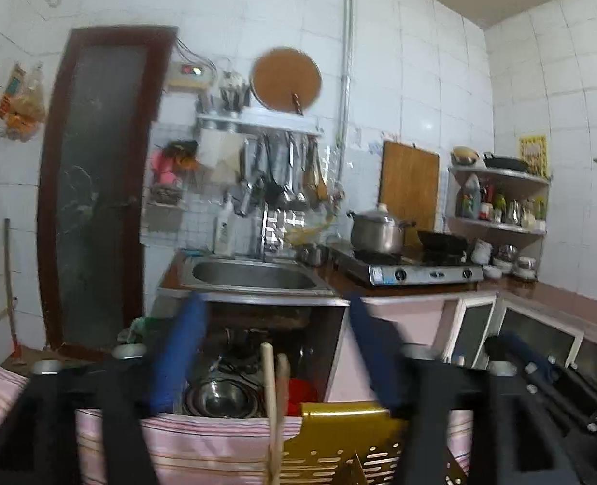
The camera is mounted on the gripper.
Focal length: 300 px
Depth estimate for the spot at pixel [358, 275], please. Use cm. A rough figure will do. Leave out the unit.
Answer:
117
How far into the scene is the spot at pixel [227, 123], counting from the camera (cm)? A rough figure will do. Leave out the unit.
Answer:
125
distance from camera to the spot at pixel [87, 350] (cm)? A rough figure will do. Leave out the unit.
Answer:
131
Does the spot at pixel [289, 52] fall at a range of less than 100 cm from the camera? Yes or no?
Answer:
no
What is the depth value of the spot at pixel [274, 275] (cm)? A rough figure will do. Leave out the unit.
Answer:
115
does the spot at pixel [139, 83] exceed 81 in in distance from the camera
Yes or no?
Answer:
no
